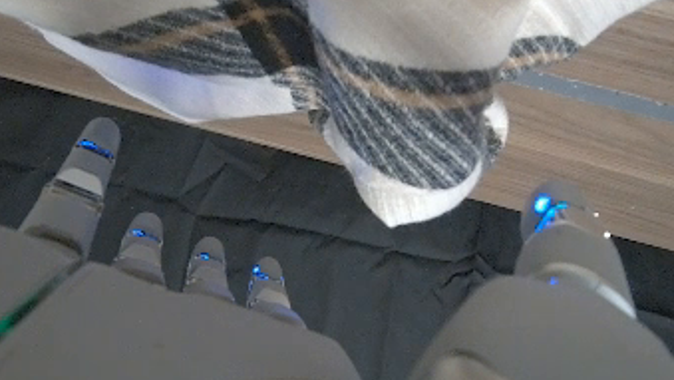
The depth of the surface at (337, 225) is 61.2 centimetres.
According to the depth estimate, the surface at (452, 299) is 62.5 centimetres from the camera.
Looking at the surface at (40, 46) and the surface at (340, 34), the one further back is the surface at (40, 46).
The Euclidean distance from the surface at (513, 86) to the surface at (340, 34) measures 21.4 centimetres.
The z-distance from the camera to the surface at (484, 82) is 14.5 centimetres.
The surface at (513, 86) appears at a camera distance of 30.8 centimetres.
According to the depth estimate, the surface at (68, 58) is 41.1 centimetres from the camera.
